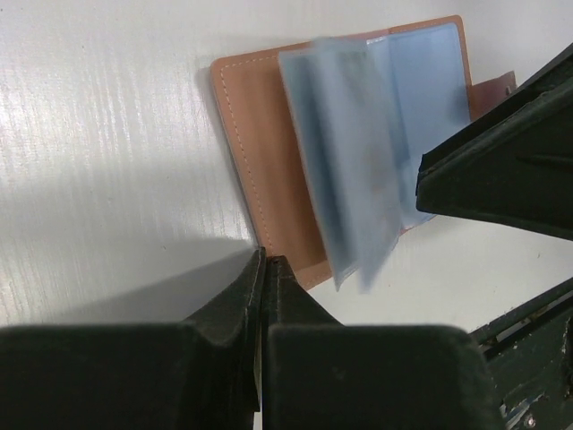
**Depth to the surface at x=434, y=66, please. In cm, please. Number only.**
18.5

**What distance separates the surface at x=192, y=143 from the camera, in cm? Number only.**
13.1

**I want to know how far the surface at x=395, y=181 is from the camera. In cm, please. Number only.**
17.5

